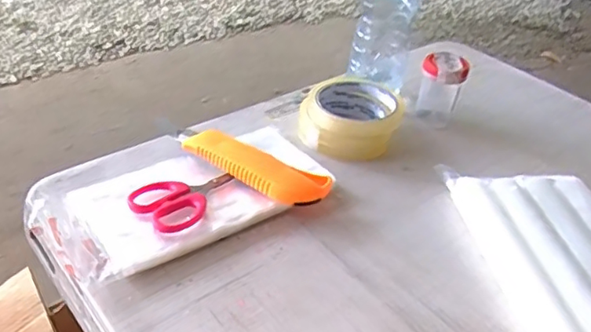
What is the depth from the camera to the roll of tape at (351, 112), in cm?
57.4
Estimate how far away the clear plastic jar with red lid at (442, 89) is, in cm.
58.7
